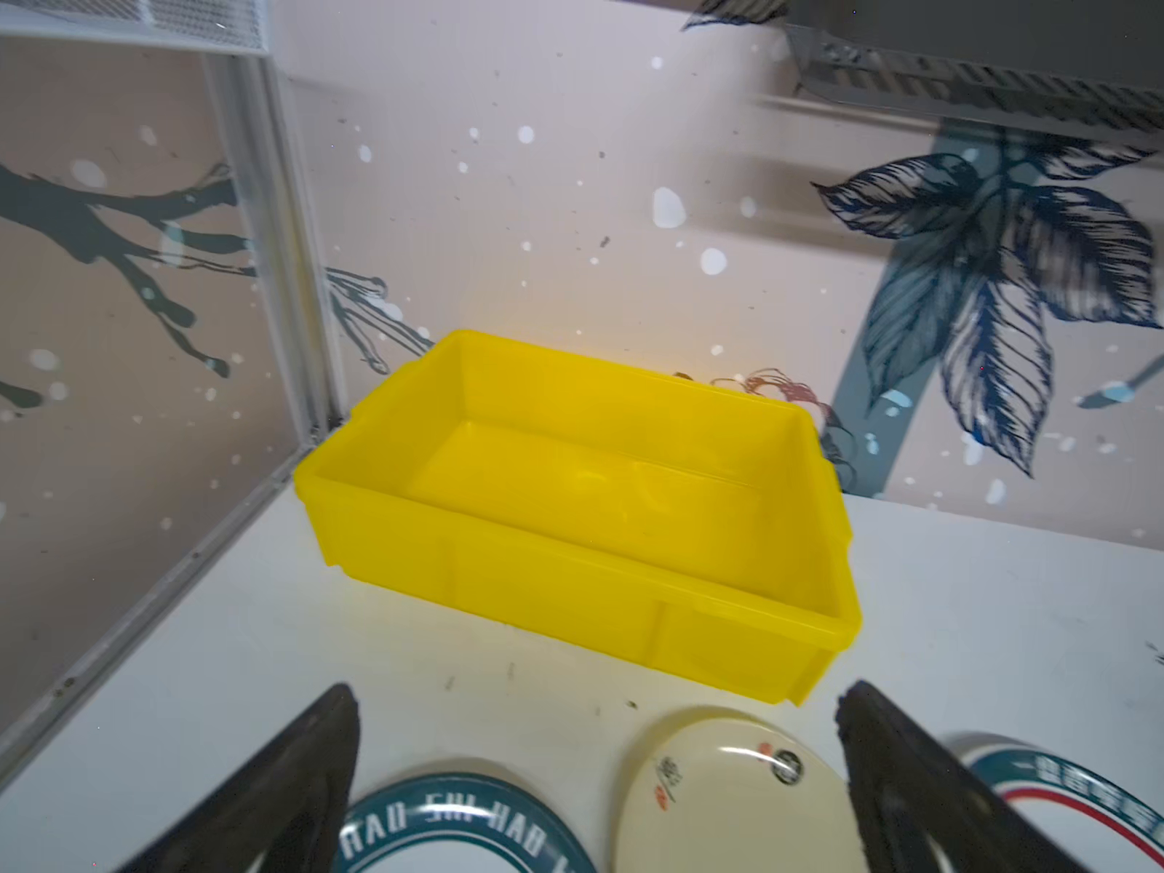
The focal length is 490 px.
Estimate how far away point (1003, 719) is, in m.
0.35
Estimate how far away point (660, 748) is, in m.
0.29
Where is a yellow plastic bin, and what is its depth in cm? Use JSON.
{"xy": [607, 504], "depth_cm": 46.5}
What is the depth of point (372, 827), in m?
0.25
